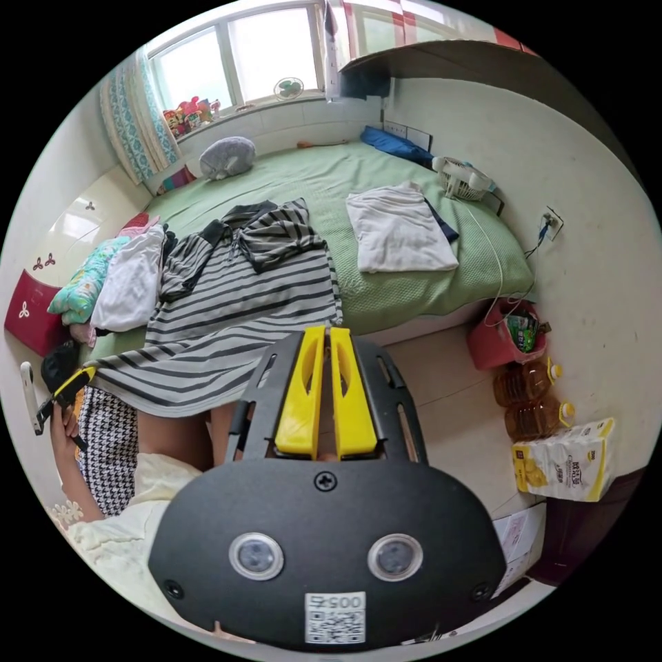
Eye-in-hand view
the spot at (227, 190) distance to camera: 75.9 cm
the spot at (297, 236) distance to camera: 45.9 cm
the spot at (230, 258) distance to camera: 47.6 cm
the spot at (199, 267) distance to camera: 46.8 cm
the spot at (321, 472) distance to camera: 4.7 cm
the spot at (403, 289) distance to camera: 41.6 cm
